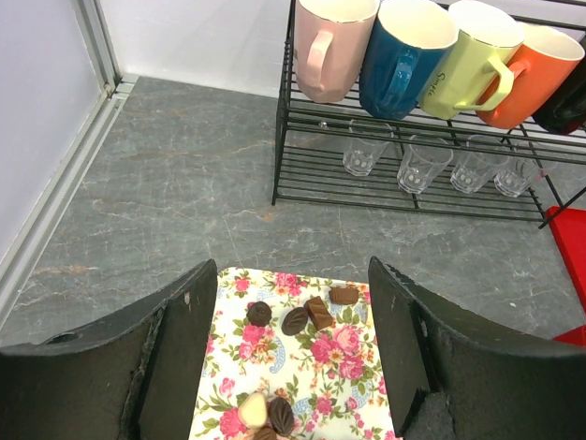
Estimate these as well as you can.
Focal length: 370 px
depth from camera for pixel <326, 415>
1: 24.7 centimetres
2: 37.3 centimetres
2: 37.3 centimetres
What distance is pixel <290, 171> from the camera at?
1: 96.7 centimetres
2: 55.9 centimetres
2: 55.9 centimetres
Answer this for the image: pixel <107, 381> closer to the camera than pixel <388, 209>?
1: Yes
2: No
1: Yes
Of pixel <498, 427> and pixel <179, 210>, which one is farther from the camera?
1: pixel <498, 427>
2: pixel <179, 210>
2: pixel <179, 210>
How far would I have to move to get from pixel <326, 415> to pixel <290, 171> in a straight line?
1: 63.9 centimetres
2: 33.3 centimetres
2: 33.3 centimetres
Check whether the distance from the camera to pixel <227, 78> exceeds 160 centimetres.
1: No
2: Yes
1: No
Please determine how far apart pixel <388, 209> and pixel <179, 210> are.
1: 85.7 centimetres
2: 17.7 centimetres
3: 50.7 centimetres
4: 30.0 centimetres
4: 30.0 centimetres
Estimate, in the real 3D scene, the distance from pixel <107, 381> to pixel <227, 78>.
1: 66.3 centimetres
2: 19.5 centimetres
3: 36.0 centimetres
4: 10.6 centimetres
1: 66.3 centimetres
